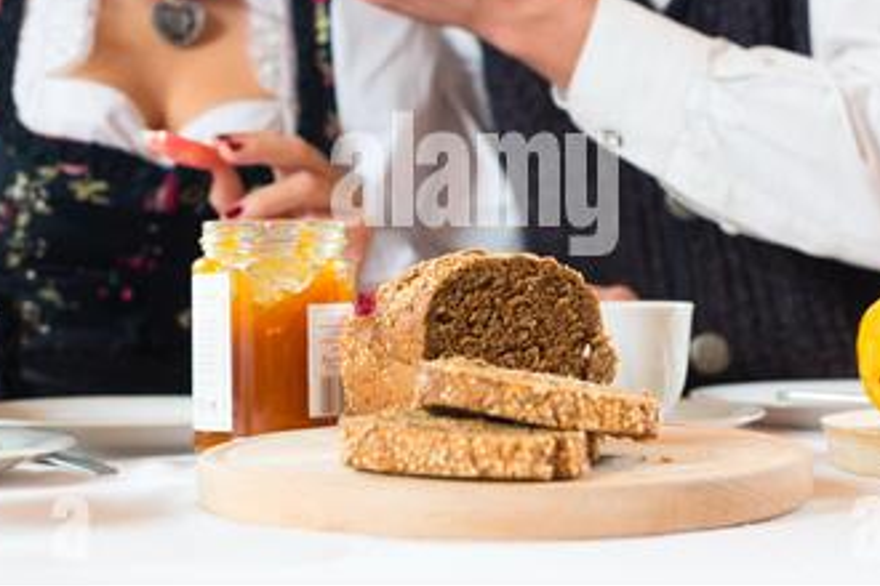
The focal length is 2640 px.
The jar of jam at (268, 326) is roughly 8 cm across.
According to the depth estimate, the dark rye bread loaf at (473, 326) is 138 cm from the camera.
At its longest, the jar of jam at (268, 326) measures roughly 12 cm.
